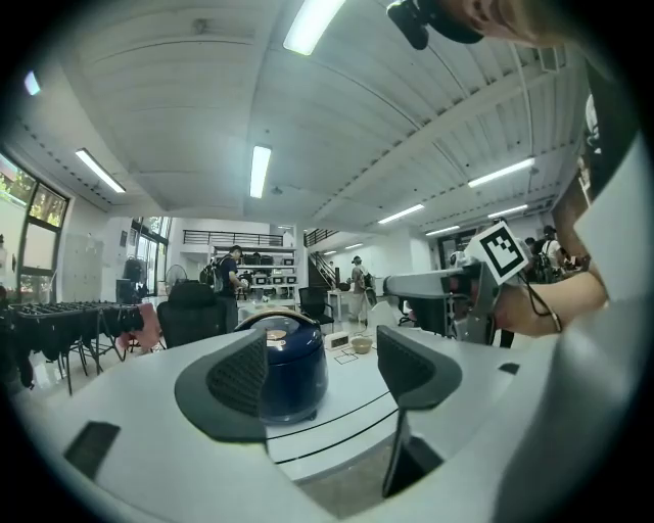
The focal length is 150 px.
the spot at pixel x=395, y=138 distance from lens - 1.64 m
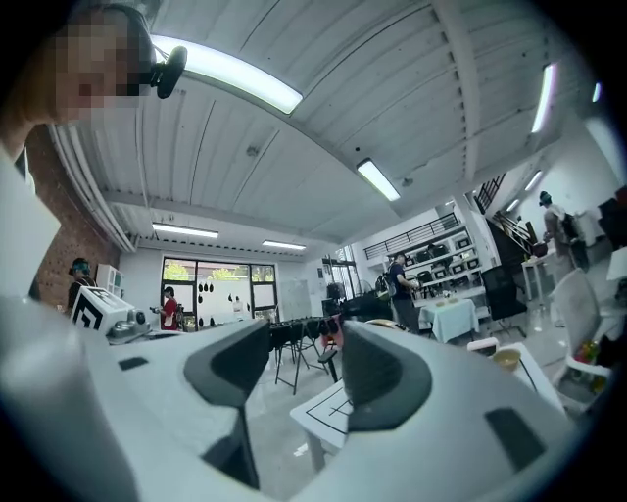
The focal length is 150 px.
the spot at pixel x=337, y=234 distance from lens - 4.25 m
